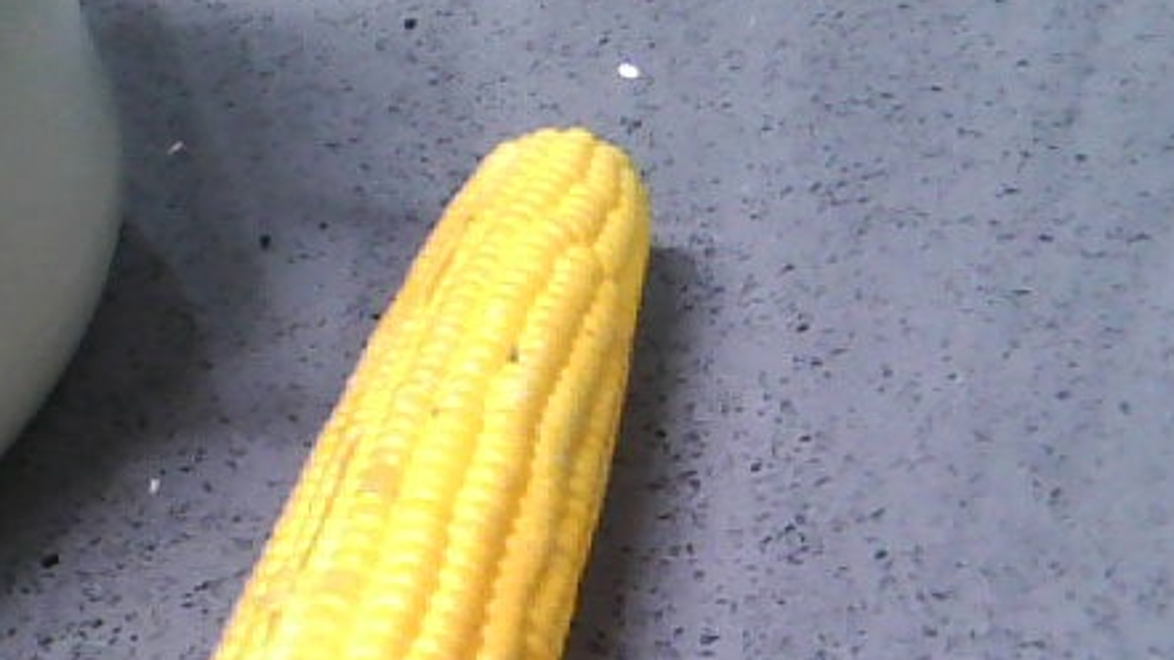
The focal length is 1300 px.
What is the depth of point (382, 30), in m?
0.368
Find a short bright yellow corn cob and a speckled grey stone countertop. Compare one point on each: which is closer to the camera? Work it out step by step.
Short bright yellow corn cob: at (445, 501), depth: about 19.7 cm
Speckled grey stone countertop: at (1018, 392), depth: about 26.2 cm
Comparison: 19.7 < 26.2
Closer: short bright yellow corn cob
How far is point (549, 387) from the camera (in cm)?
21.6
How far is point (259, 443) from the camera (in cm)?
27.1
